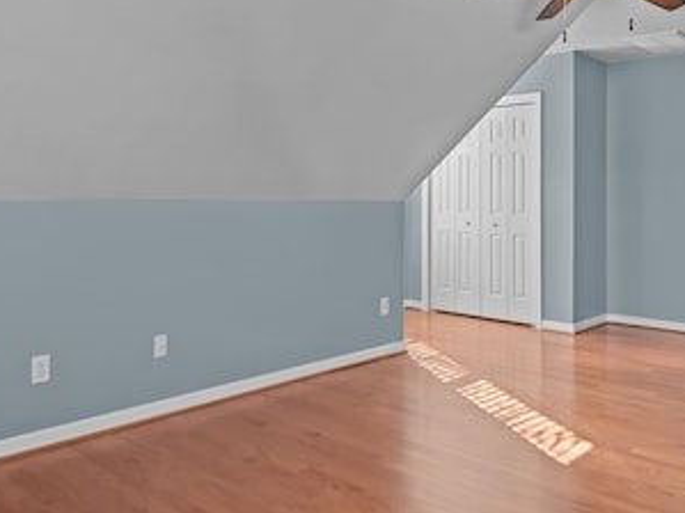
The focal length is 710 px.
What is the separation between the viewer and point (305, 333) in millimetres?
4720

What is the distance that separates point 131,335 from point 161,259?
426 millimetres

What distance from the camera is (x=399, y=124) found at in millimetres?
4460

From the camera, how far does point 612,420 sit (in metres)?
3.78

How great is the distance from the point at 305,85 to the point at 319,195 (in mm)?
1096

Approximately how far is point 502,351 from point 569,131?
2008mm

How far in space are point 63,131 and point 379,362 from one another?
279cm

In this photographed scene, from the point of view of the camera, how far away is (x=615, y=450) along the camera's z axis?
3358 millimetres

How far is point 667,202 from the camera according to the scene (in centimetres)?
601

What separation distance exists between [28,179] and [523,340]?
396cm

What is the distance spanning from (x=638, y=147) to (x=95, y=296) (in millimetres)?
4747

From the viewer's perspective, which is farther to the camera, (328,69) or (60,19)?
(328,69)

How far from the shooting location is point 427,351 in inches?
216

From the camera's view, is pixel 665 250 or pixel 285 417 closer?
pixel 285 417

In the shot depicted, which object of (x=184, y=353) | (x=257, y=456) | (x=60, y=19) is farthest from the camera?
(x=184, y=353)

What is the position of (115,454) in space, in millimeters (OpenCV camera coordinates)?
(-1047, 909, 3436)

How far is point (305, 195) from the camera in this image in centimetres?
460

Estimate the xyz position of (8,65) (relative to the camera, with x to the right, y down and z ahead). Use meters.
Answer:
(-1.30, -0.75, 2.76)

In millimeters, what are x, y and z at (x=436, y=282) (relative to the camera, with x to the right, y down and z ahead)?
(952, 249, 7138)

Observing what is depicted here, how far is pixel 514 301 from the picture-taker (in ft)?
21.1

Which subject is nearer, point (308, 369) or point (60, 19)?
point (60, 19)

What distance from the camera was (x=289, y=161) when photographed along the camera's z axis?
4198 mm

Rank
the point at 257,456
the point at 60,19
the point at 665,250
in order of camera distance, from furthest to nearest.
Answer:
the point at 665,250, the point at 257,456, the point at 60,19
